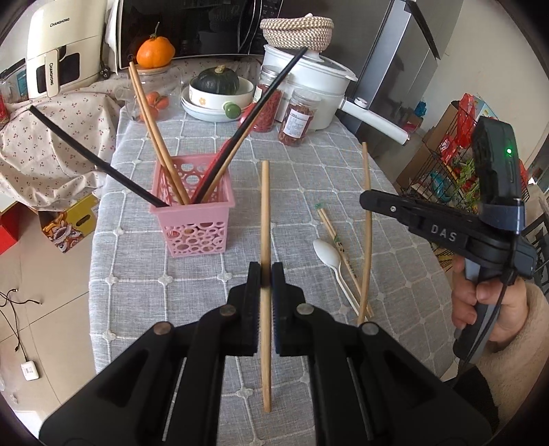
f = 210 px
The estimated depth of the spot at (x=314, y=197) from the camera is 36.2cm.
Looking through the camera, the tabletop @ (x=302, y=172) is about 39.4cm away.
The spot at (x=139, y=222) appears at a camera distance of 25.5cm.
